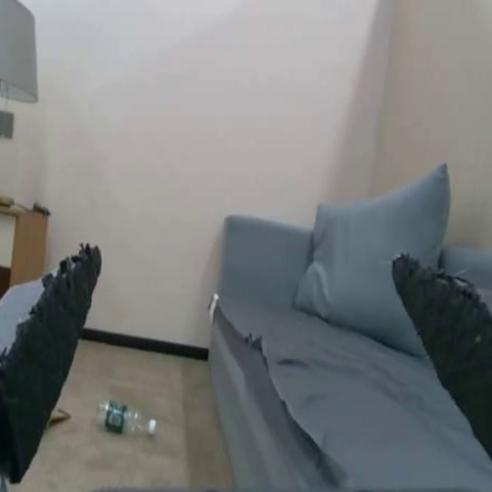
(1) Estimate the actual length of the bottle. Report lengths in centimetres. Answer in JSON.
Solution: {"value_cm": 17.8}
